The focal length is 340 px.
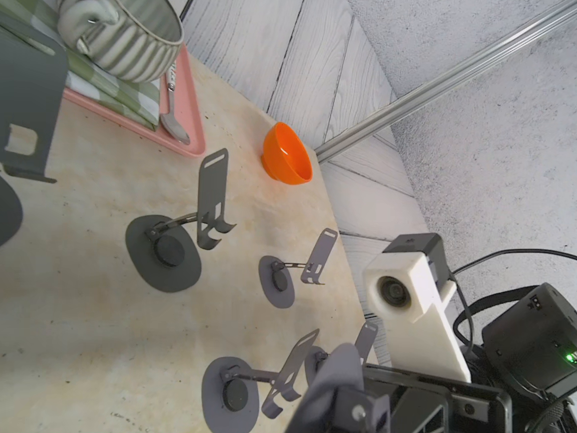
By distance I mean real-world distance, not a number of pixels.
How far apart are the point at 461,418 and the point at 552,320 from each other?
0.289 ft

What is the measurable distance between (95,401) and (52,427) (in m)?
0.03

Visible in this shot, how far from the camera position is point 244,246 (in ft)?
1.71

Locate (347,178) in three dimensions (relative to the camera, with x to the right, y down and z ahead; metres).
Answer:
(0.164, -0.090, 0.900)

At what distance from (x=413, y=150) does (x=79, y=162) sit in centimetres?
68.0

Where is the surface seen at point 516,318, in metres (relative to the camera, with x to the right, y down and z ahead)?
(0.155, 0.065, 0.198)

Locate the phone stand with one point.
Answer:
(321, 425)

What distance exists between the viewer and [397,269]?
0.15 meters

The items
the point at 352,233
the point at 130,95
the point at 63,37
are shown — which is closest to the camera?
the point at 63,37

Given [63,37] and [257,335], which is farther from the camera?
[257,335]

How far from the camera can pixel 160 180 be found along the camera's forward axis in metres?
0.44

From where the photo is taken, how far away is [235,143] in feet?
2.00

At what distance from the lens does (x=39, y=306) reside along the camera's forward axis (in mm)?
290

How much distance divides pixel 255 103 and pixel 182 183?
1.117 feet

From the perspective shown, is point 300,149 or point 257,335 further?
point 300,149

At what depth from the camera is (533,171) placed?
2.118 feet

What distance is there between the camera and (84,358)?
0.969 ft

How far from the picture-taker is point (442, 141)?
775 millimetres
